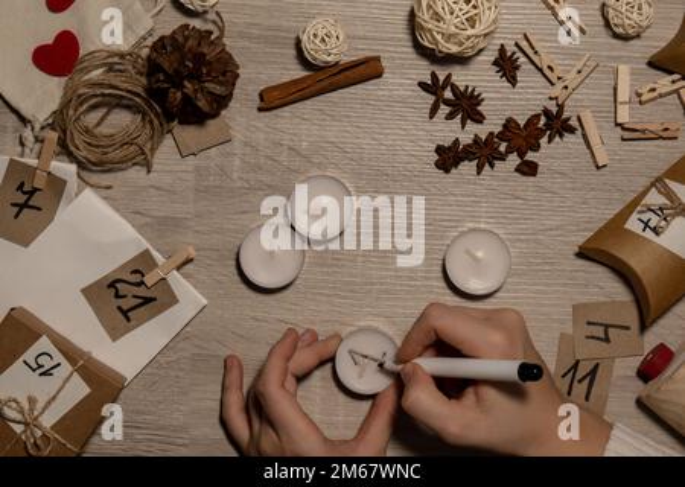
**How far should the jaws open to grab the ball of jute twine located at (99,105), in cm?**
7.1 centimeters

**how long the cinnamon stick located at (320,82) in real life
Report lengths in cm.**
7.8 centimeters

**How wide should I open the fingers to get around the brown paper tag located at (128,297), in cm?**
4.5 centimeters

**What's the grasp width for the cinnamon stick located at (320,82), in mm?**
14 millimeters

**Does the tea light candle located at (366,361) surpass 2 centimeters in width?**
yes

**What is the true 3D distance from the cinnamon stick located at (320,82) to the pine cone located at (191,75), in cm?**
8.1 centimeters

